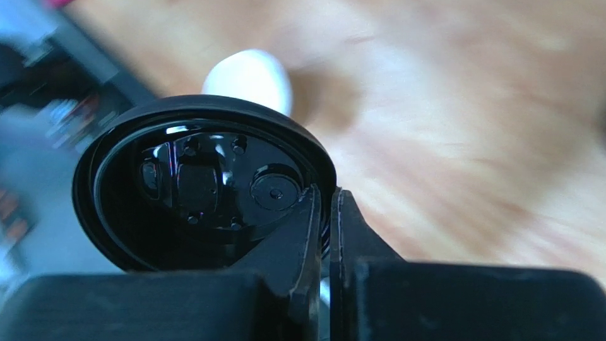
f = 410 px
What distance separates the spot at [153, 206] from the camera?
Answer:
~15.5 centimeters.
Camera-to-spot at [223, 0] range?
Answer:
~48.2 centimeters.
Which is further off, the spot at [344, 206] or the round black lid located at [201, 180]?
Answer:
The round black lid located at [201, 180].
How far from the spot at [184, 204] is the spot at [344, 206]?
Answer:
~6.4 centimeters.
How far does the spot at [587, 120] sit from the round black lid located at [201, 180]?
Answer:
~32.2 centimeters.
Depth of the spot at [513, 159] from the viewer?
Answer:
~35.1 centimeters.
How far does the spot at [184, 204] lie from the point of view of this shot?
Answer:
~15.4 centimeters.
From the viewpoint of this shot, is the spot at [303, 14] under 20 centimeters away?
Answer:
Nope.
